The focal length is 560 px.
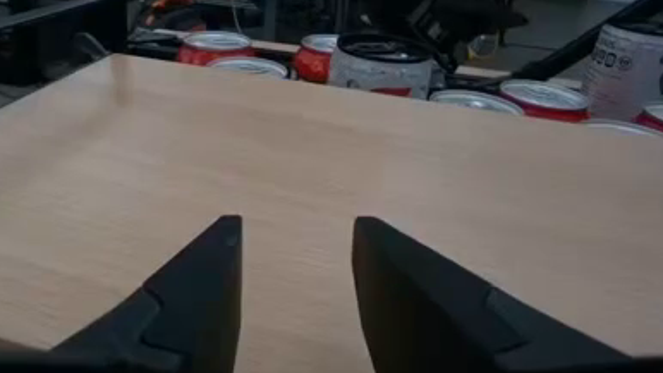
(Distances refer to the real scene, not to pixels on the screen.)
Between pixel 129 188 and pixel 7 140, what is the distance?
0.186ft

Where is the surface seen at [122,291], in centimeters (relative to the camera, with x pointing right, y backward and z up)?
(-4.8, -12.5, -2.4)

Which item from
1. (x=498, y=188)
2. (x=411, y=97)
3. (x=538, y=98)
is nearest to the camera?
(x=498, y=188)

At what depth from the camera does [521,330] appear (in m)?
0.068

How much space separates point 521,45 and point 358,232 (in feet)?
14.990

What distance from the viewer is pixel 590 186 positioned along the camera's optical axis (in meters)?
0.213

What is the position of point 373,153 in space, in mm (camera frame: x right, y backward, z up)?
(15, -214, 12)

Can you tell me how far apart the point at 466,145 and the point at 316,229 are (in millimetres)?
95

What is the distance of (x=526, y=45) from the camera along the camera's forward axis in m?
4.331

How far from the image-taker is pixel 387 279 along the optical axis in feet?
0.292

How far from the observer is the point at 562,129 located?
0.849 feet

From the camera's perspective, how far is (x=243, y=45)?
41.3 cm

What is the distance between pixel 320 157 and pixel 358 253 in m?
0.105

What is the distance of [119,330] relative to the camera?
0.200 feet

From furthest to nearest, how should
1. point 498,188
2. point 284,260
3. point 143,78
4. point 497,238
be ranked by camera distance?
point 143,78 > point 498,188 > point 497,238 > point 284,260

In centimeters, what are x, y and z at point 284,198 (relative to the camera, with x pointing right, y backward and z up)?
(-1.5, -17.5, -0.4)

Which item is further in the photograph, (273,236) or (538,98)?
(538,98)

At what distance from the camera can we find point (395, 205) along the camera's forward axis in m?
0.182

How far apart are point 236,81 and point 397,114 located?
0.079m

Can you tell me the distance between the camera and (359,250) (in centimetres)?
10.2

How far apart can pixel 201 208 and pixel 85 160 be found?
0.049 meters

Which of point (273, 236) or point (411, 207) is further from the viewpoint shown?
point (411, 207)

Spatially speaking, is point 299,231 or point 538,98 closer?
point 299,231
